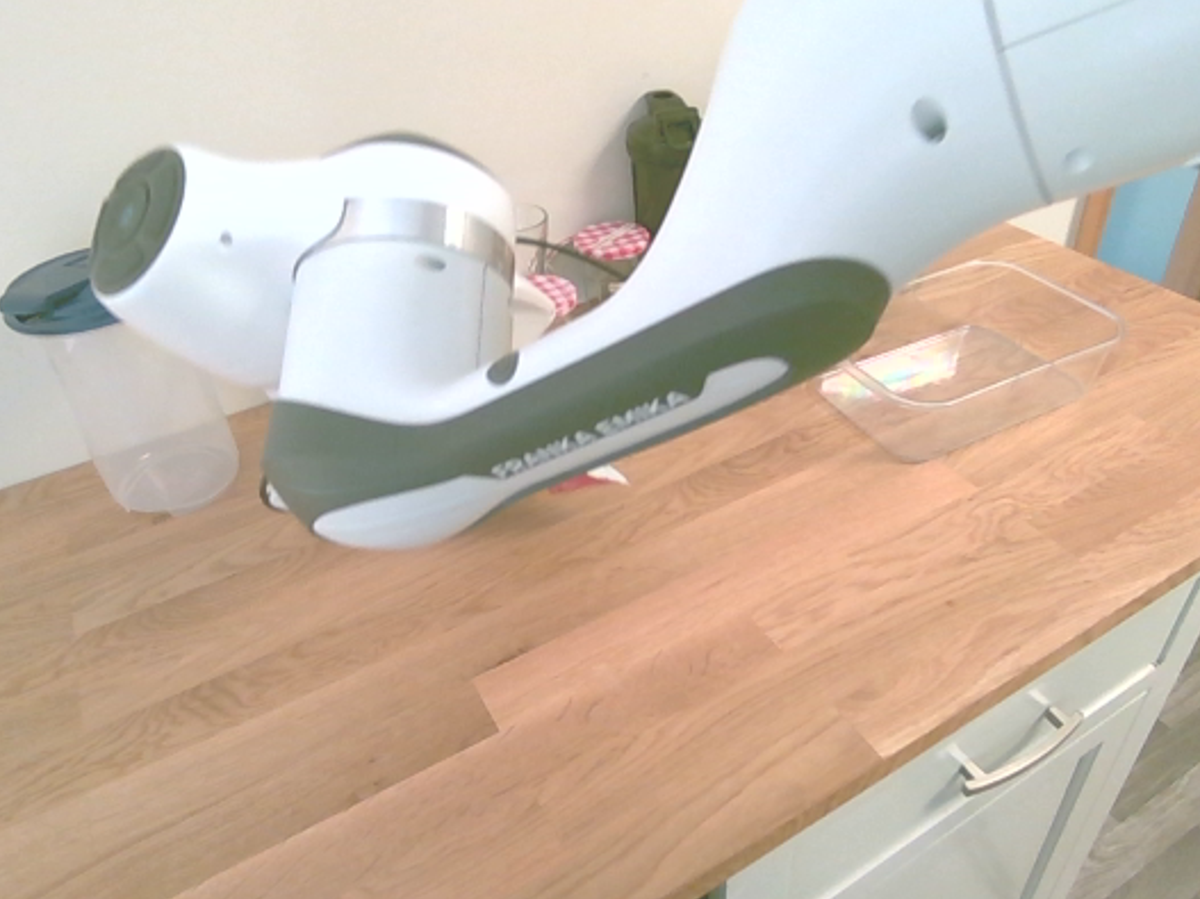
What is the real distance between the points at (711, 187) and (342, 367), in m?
0.16
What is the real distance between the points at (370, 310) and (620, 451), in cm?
11.3
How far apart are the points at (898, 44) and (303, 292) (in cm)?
24.7
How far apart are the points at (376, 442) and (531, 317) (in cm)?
25.2
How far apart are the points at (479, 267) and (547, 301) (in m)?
0.19
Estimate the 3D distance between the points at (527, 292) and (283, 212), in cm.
19.5
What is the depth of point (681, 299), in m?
0.27
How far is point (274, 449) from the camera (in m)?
0.35
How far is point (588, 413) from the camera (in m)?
0.29
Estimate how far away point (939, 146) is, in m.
0.24
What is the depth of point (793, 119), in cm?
24.7
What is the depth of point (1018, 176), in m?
0.25
